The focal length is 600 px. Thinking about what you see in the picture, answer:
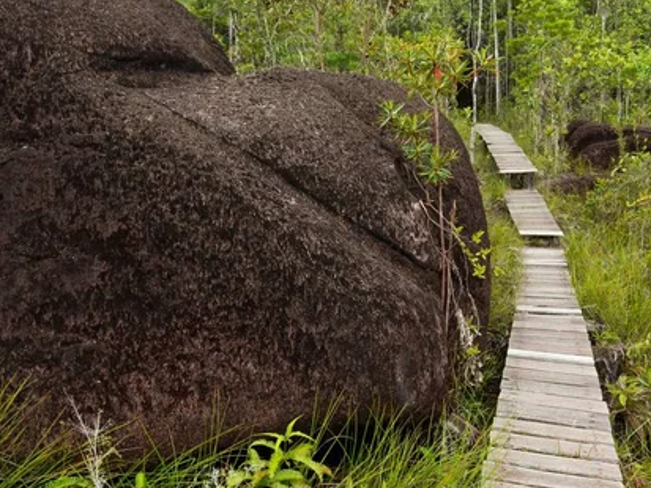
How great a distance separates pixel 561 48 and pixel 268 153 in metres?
13.3

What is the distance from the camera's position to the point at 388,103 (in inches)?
176

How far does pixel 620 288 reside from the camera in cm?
620

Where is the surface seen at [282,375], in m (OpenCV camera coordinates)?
(-0.23, 0.71, 3.29)

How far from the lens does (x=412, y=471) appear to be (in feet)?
11.2

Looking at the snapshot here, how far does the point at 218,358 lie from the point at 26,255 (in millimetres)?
1071

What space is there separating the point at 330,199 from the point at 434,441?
1.70m

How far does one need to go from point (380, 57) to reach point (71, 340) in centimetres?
892

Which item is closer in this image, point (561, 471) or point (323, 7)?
point (561, 471)

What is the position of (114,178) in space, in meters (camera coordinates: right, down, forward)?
(-1.09, -0.34, 3.11)

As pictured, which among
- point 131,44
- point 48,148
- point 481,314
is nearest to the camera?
point 48,148

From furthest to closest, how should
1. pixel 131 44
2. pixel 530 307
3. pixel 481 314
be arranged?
pixel 530 307 → pixel 481 314 → pixel 131 44

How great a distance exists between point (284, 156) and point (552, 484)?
2.51 meters

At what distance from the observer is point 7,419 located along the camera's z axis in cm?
284

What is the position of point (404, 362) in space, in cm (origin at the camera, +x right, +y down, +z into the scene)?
(47, 71, 361)

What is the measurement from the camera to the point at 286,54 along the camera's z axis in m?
12.4

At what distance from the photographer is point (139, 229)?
10.2 ft

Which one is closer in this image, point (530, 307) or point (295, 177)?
point (295, 177)

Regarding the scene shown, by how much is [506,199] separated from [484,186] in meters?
0.62

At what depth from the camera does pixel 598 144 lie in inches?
516

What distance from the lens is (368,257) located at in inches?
148

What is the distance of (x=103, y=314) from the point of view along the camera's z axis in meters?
3.03
